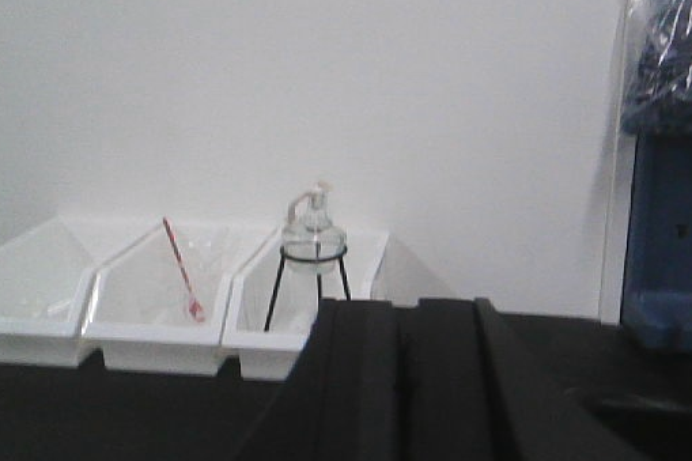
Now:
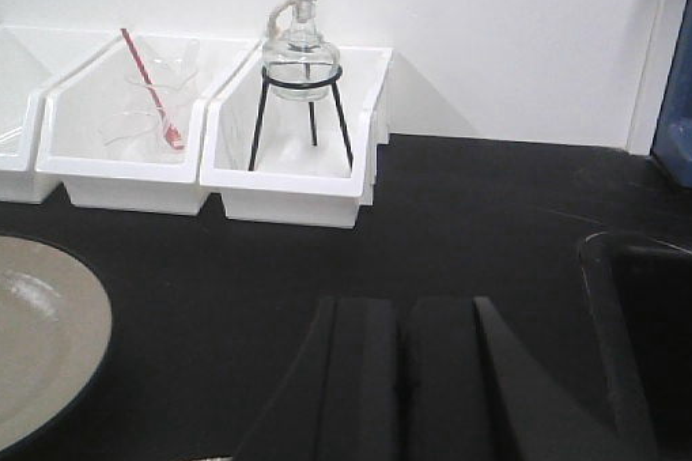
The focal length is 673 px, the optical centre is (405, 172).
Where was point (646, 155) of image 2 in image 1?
[616, 324]
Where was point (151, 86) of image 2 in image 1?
[182, 266]
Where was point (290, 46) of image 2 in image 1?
[305, 228]
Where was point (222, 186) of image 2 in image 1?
[241, 347]
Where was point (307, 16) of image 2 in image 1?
[320, 206]
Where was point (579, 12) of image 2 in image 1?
[545, 201]
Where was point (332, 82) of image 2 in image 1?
[339, 257]
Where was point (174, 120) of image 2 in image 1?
[198, 295]
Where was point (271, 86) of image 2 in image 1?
[287, 261]
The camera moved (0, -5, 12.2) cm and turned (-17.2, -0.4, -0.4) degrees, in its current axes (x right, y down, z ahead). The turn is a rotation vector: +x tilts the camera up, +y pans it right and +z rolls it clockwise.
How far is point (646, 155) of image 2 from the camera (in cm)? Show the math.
Match in image 1: (616, 324)
Lens distortion: small
Without the rotation = (616, 324) rotated by (17.2, 0.4, 0.4) degrees = (616, 121)
Shift in y = 121 − 155 = -34 px
Pixels from centre = 121 − 172 = -51 px
Depth = (focal length × move down − pixels from centre × move ahead) / shift = (673 × (-5) − (-51) × 12.2) / (-34) = (-3365 − (-622.2)) / (-34) = -2742.8 / (-34) = 80.7 cm
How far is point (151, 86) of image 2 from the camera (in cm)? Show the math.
Match in image 1: (182, 266)
Lens distortion: small
Without the rotation = (182, 266) rotated by (17.2, 0.4, 0.4) degrees = (186, 61)
Shift in x = 186 − 151 = 35 px
Pixels from centre = 186 − 405 = -219 px
Depth = (focal length × move right − pixels from centre × move ahead) / shift = (673 × 0 − (-219) × 12.2) / 35 = (0 − (-2671.8)) / 35 = 2671.8 / 35 = 76.3 cm
